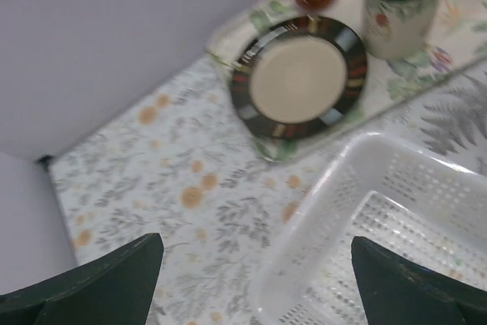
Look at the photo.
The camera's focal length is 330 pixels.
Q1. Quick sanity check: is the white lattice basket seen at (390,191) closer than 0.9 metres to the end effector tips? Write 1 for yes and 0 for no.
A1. 1

